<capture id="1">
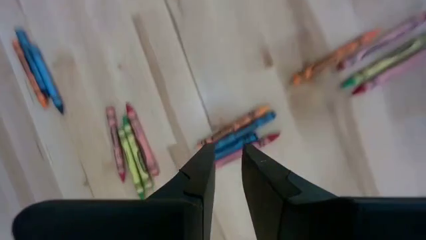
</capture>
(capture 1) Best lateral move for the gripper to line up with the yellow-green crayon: left.
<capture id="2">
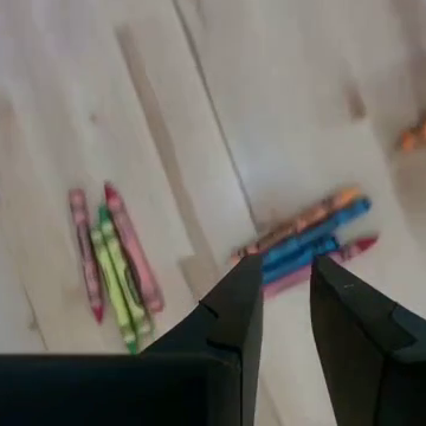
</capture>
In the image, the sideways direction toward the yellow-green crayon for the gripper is left.
